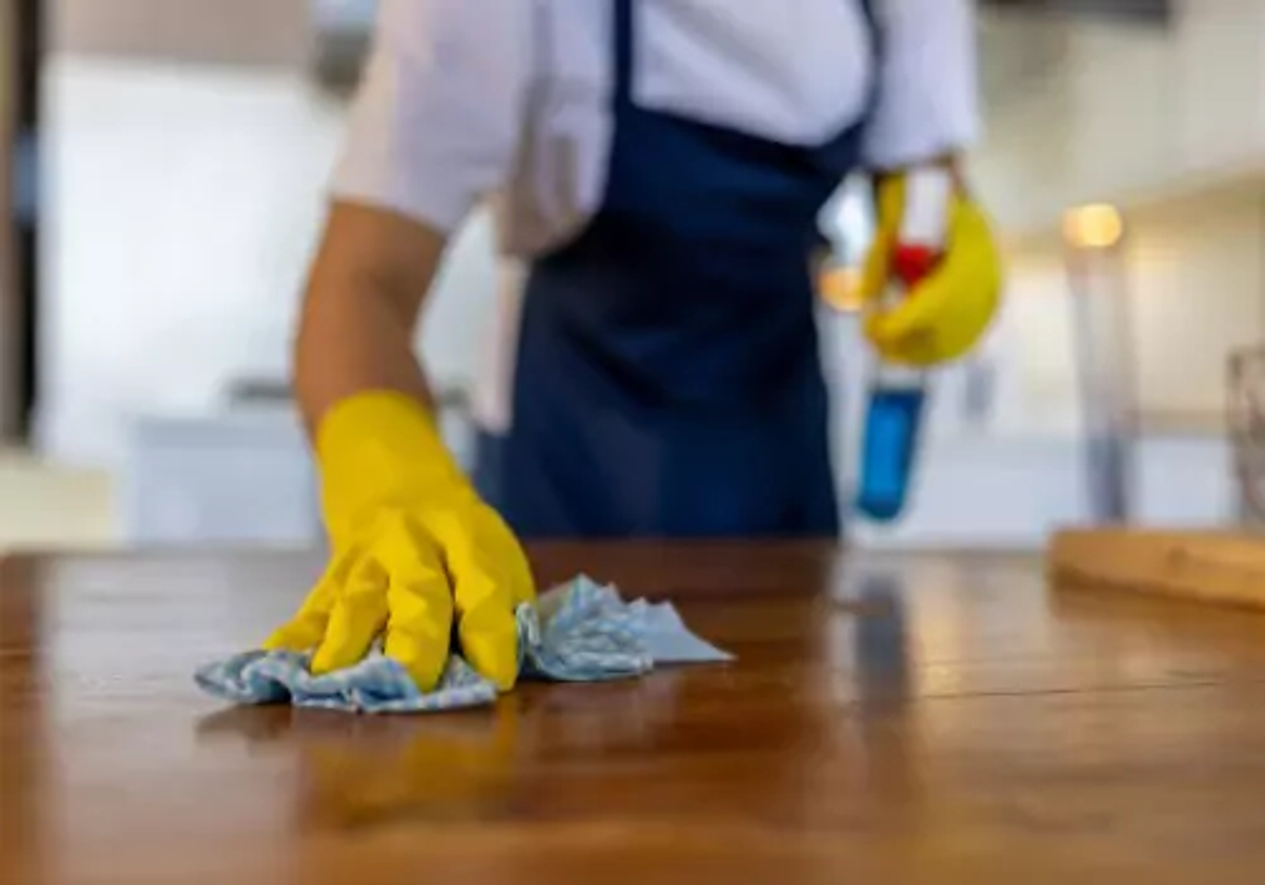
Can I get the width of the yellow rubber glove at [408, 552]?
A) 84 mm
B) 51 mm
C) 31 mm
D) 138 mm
D) 138 mm
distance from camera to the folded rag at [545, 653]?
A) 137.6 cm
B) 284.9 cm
A) 137.6 cm
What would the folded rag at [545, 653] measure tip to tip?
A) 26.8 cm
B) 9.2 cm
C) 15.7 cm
A) 26.8 cm
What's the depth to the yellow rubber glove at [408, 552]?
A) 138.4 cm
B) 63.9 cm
A) 138.4 cm
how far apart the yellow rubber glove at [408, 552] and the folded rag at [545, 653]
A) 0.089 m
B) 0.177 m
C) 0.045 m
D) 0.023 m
A) 0.089 m
